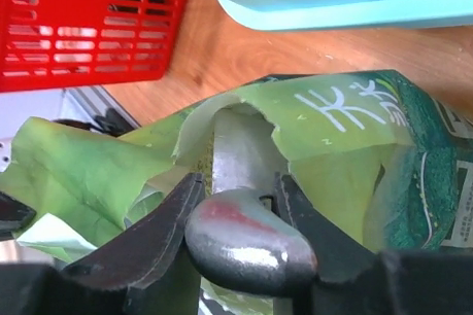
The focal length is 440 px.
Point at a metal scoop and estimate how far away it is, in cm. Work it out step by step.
Location: (248, 251)
Opposite edges: (215, 283), (280, 218)
Span in pixels = sqrt((280 - 215)^2 + (283 - 218)^2) = 92 px
Real span: about 1.8 cm
Depth = focal length * real span / span in pixels = 440 * 1.8 / 92 = 8.6 cm
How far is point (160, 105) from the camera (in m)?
0.621
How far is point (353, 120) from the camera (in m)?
0.176
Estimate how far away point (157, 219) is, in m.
0.099
